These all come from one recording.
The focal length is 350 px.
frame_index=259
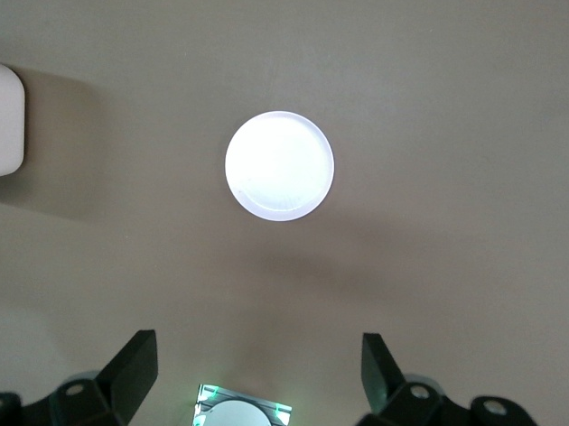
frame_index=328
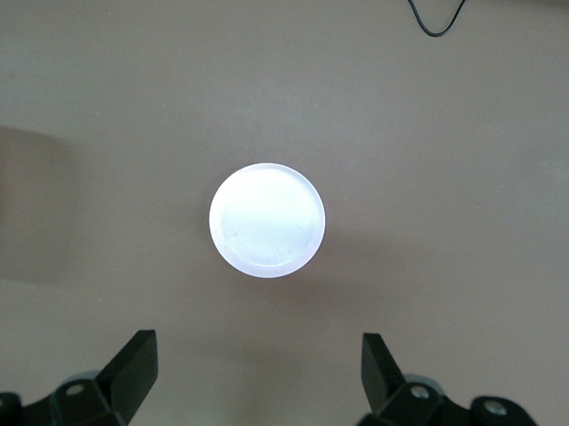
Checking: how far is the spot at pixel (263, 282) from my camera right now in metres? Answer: approx. 0.593 m
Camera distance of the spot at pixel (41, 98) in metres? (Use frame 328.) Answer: approx. 0.564 m
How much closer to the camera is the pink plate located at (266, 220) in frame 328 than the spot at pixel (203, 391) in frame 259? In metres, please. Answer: 0.150 m
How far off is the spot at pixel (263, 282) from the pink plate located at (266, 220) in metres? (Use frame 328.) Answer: approx. 0.106 m
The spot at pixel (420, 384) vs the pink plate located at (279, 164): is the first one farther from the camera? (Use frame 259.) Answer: no
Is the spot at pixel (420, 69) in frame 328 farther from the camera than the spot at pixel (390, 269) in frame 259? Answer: no
